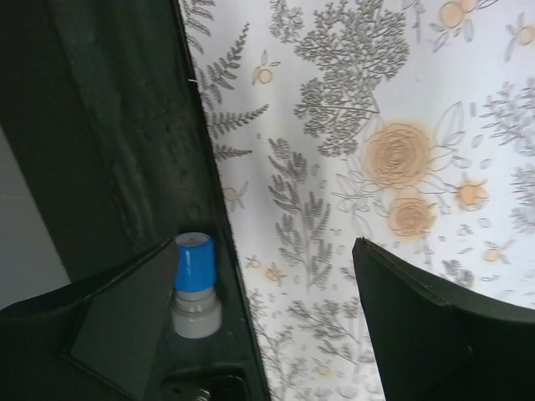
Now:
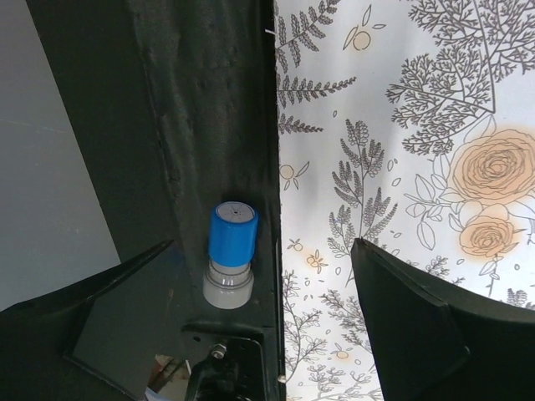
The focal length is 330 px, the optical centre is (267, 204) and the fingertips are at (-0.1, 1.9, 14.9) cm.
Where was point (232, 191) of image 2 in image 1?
[186, 223]
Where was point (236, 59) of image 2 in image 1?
[170, 107]
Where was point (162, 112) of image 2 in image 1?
[113, 162]
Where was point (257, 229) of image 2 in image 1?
[215, 253]
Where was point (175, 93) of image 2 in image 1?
[123, 143]
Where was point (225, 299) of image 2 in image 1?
[196, 327]
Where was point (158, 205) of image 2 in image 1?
[120, 251]
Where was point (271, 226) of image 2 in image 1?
[227, 249]
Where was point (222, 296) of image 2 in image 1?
[193, 325]
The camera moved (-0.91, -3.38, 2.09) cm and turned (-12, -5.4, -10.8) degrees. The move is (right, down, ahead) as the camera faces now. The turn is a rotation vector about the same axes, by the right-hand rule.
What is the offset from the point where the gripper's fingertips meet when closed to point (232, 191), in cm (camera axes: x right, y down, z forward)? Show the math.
In image 1: (186, 223)
Lens distortion: small
Without the rotation = (186, 223) rotated by (12, 5.4, 10.8) degrees = (222, 141)
Disparity in y = 141 - 191 = -50 px
Pixels from centre = 141 - 204 = -63 px
Depth = (focal length · move down - pixels from centre · move ahead) / disparity = (330 · (-3.38) - (-63) · 2.09) / (-50) = (-1115.4 - (-131.67)) / (-50) = -983.73 / (-50) = 19.7 cm
Right of the camera = (x - centre x) · depth / focal length = (232 - 267) · 19.7 / 330 = -2.1 cm
Down from the camera = (y - centre y) · depth / focal length = (191 - 204) · 19.7 / 330 = -0.8 cm
Offset = (right, down, depth) - fingertips = (-2.1, -0.8, 19.7) - (-0.1, 1.9, 14.9) = (-2.0, -2.7, 4.8) cm
Between the fingers? no
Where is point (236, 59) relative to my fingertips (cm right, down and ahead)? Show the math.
In image 1: (170, 107)
Lens distortion: small
Without the rotation = (170, 107) rotated by (12, 5.4, 10.8) degrees = (223, 14)
Disparity in y = 14 - 59 = -45 px
Pixels from centre = 14 - 204 = -190 px
Depth = (focal length · move down - pixels from centre · move ahead) / disparity = (330 · (-3.38) - (-190) · 2.09) / (-45) = (-1115.4 - (-397.1)) / (-45) = -718.3 / (-45) = 16.0 cm
Right of the camera = (x - centre x) · depth / focal length = (236 - 267) · 16.0 / 330 = -1.5 cm
Down from the camera = (y - centre y) · depth / focal length = (59 - 204) · 16.0 / 330 = -7.0 cm
Offset = (right, down, depth) - fingertips = (-1.5, -7.0, 16.0) - (-0.1, 1.9, 14.9) = (-1.4, -8.9, 1.1) cm
Between the fingers? no
